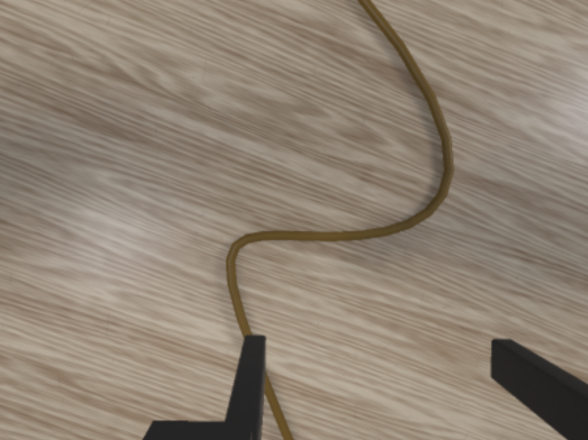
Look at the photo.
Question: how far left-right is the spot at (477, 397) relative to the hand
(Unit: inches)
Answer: Right: 4.0 inches

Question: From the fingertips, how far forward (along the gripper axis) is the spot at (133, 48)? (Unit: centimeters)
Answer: 11.2 centimeters

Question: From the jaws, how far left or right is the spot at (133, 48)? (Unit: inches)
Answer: Left: 4.7 inches

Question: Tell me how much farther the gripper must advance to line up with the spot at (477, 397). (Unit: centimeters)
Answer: 12.8 centimeters

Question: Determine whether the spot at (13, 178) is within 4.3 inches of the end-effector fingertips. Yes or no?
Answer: No

